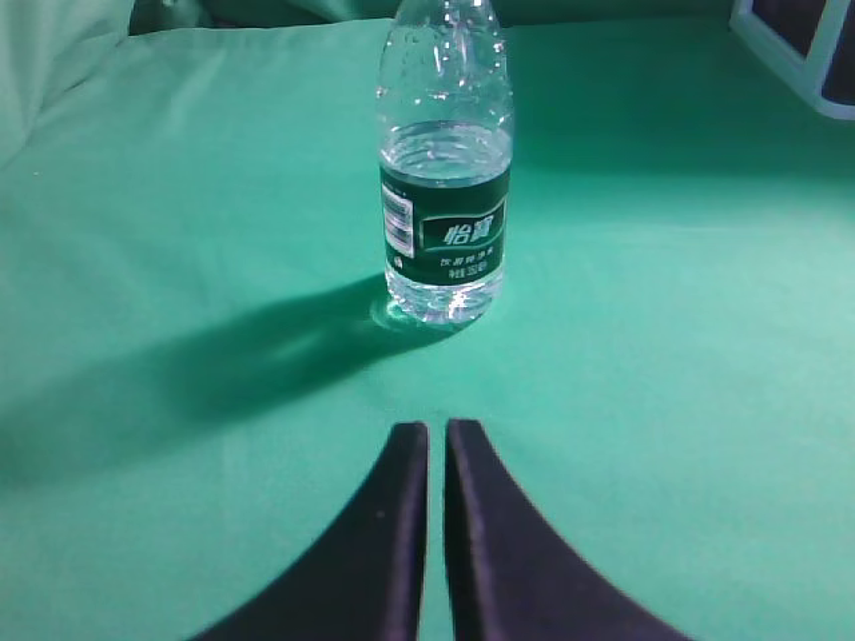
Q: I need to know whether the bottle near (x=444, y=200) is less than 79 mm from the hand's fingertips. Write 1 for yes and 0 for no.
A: 0
